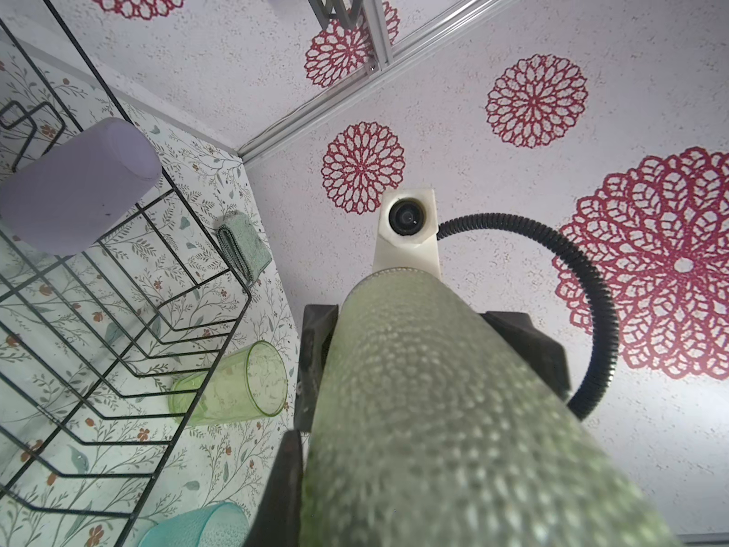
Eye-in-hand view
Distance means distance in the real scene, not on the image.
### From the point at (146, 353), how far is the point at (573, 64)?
87.2cm

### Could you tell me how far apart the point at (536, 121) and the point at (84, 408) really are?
84.9cm

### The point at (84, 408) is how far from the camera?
26.8cm

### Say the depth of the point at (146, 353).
35.0cm

